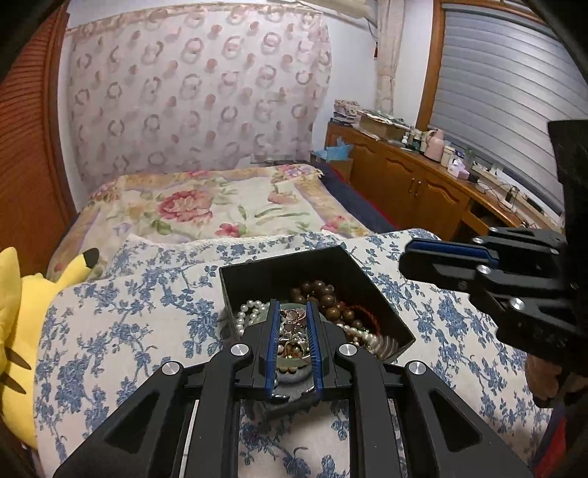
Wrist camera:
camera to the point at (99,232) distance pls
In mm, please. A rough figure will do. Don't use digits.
six hundred twenty-nine millimetres

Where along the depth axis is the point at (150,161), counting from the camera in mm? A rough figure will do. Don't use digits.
one thousand five hundred fifteen millimetres

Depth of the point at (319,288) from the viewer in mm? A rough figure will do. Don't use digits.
two hundred thirty-one millimetres

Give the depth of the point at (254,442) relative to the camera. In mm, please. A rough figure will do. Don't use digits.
one hundred twenty-six millimetres

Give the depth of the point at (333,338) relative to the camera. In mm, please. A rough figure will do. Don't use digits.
ninety-one millimetres

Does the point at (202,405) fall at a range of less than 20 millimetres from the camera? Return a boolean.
false

